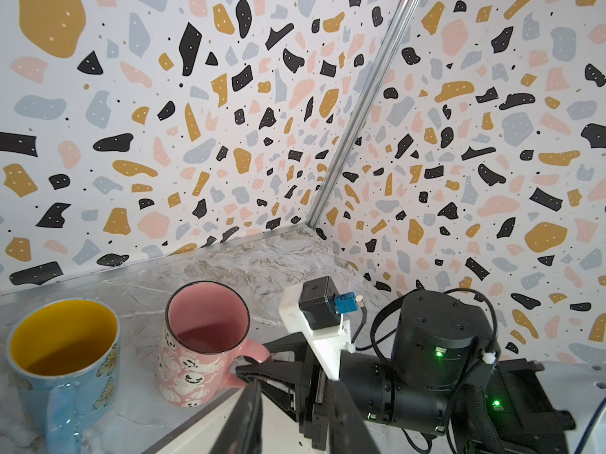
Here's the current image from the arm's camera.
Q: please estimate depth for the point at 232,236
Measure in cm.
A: I'd estimate 68.2 cm.
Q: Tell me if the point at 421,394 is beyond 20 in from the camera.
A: no
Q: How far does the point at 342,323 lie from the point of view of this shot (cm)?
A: Maybe 23.8 cm.
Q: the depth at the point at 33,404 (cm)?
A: Approximately 23.5 cm.
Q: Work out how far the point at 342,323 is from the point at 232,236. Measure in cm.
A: They're about 49.5 cm apart.
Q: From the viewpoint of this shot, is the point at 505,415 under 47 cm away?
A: yes
